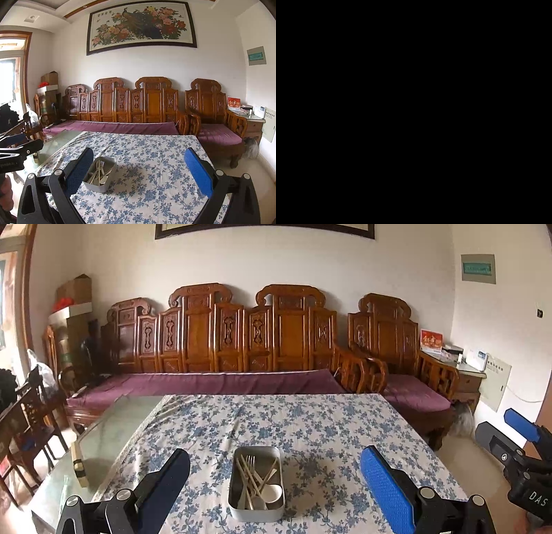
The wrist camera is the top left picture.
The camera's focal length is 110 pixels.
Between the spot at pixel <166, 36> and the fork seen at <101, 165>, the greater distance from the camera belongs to the spot at pixel <166, 36>.
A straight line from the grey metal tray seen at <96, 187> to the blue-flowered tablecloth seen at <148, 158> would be 0.361 m long.
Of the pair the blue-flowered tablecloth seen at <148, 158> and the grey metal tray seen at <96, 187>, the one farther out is the blue-flowered tablecloth.
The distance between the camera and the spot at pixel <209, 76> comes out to 1.400 m.
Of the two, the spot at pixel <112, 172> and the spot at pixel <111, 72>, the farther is the spot at pixel <111, 72>.
